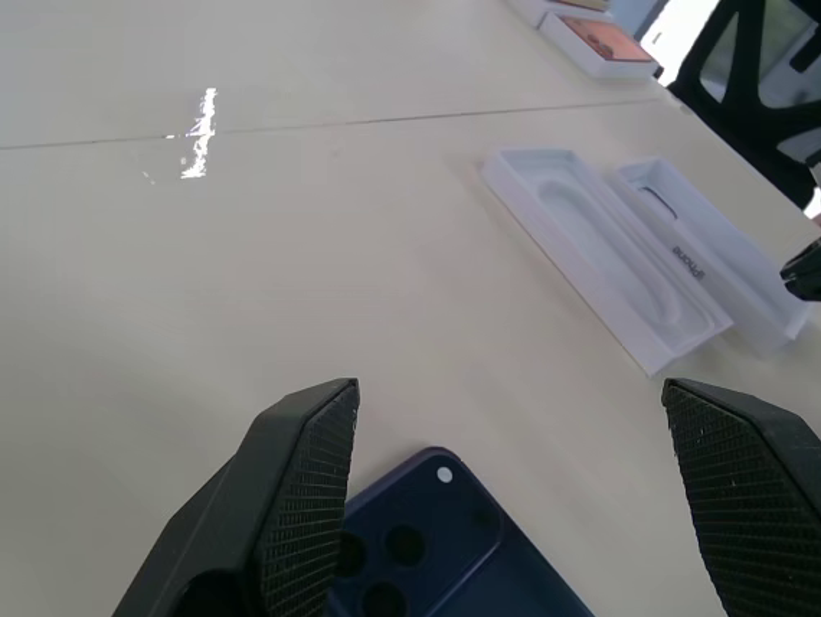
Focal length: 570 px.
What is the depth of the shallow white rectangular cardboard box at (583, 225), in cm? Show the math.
Real span ≈ 17.4 cm
Edges: (518, 150), (692, 350)
Span in the image = √((692 - 518)² + (350 - 150)²) = 265 px
Distance from the camera = focal length × real span / span in the image = 570 × 17.4 / 265 = 37.4 cm
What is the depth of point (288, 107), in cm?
31.0
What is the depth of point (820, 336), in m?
0.48
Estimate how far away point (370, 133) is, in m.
0.33
